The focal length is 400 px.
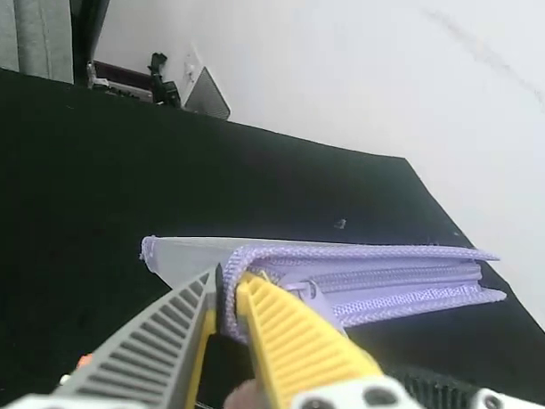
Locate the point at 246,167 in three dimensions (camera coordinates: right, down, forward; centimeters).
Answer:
(-3.2, -4.5, 49.2)

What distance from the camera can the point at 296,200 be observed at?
0.500 metres

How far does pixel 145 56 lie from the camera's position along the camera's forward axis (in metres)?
1.718

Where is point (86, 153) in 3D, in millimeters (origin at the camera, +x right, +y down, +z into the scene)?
(-174, -48, 378)

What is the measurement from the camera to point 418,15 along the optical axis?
0.723 metres

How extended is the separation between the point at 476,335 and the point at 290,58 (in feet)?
2.563

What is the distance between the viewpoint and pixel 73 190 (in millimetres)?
342

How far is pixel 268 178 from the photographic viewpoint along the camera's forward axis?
1.641 ft

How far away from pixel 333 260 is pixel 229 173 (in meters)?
0.310

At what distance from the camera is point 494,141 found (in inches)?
24.51

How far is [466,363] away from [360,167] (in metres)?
0.320

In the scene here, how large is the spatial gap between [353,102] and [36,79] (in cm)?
61.4

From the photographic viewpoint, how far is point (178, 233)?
0.367 meters

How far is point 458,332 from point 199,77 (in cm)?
132.8

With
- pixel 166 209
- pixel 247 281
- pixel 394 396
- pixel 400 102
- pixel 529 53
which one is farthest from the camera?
pixel 400 102

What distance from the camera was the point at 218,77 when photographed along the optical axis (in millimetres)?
1381

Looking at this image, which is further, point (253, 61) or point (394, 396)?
point (253, 61)

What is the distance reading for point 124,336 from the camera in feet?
0.318

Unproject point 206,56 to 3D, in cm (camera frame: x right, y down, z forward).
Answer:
(-24.3, -54.0, 147.3)

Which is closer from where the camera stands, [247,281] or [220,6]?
[247,281]

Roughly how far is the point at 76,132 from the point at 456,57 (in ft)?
1.934

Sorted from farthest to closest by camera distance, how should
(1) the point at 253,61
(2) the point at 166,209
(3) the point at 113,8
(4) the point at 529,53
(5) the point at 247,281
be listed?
(3) the point at 113,8
(1) the point at 253,61
(4) the point at 529,53
(2) the point at 166,209
(5) the point at 247,281
